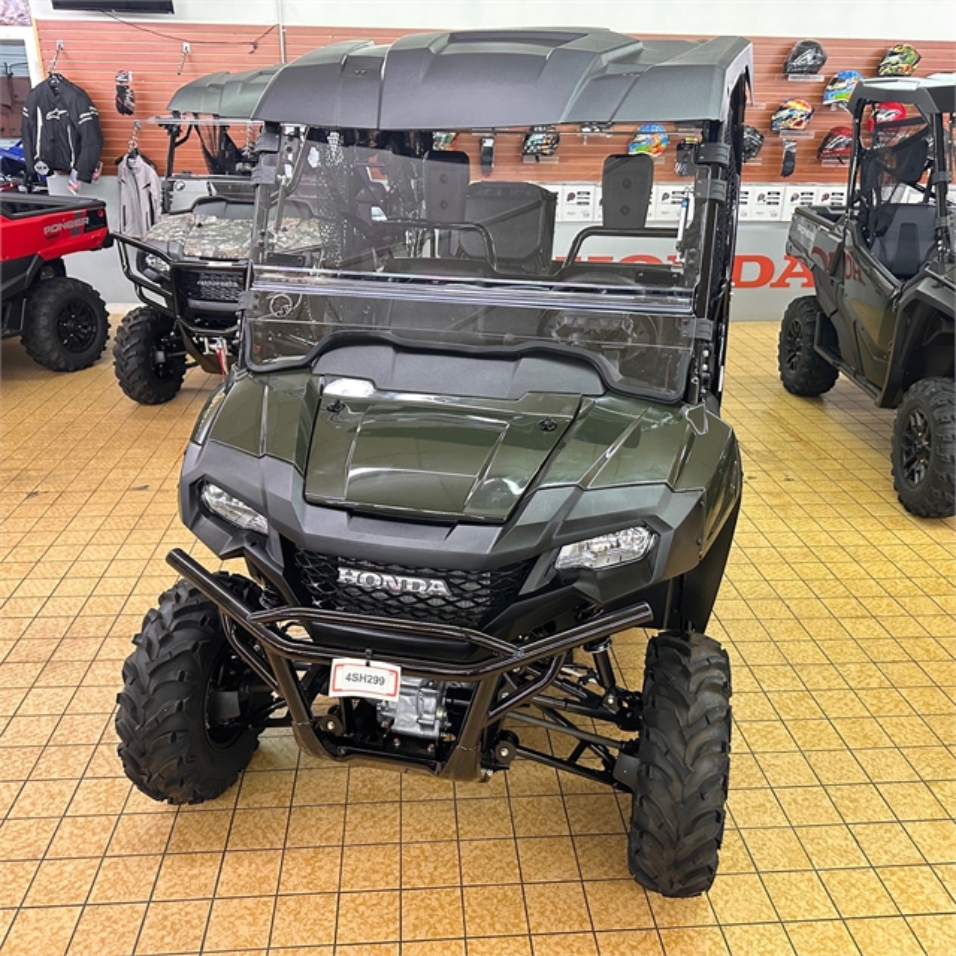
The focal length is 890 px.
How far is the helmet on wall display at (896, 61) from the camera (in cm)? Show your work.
Edge pixels: (879, 61), (920, 61)
Real size ≈ 34.6 cm
Size in pixels = 920 - 879 = 41 px
Depth = focal length × real size / size in pixels = 890 × 34.6 / 41 = 751.1 cm
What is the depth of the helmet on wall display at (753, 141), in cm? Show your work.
Edge pixels: (748, 125), (747, 162)
Real size ≈ 31.5 cm
Size in pixels = √((748 - 747)² + (162 - 125)²) = 37 px
Depth = focal length × real size / size in pixels = 890 × 31.5 / 37 = 757.7 cm
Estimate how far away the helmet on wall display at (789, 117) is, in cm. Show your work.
Edge pixels: (771, 117), (812, 117)
Real size ≈ 34.5 cm
Size in pixels = 812 - 771 = 41 px
Depth = focal length × real size / size in pixels = 890 × 34.5 / 41 = 748.9 cm
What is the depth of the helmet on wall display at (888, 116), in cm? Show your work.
Edge pixels: (866, 124), (906, 109)
Real size ≈ 24.1 cm
Size in pixels = √((906 - 866)² + (124 - 109)²) = 43 px
Depth = focal length × real size / size in pixels = 890 × 24.1 / 43 = 498.8 cm
